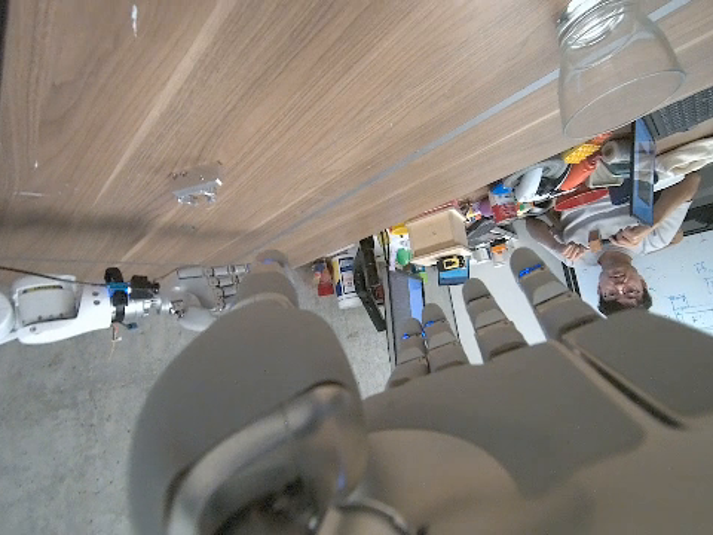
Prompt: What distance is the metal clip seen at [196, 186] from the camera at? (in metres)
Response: It's 0.63 m away.

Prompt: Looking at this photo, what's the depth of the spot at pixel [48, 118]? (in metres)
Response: It's 0.41 m away.

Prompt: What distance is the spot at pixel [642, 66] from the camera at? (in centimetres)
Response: About 31 cm from the camera.

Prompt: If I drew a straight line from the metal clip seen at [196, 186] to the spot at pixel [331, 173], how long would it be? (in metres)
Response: That's roughly 0.25 m.

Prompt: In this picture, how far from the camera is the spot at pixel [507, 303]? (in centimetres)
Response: Approximately 226 cm.

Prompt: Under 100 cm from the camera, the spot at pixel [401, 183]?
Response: Yep.

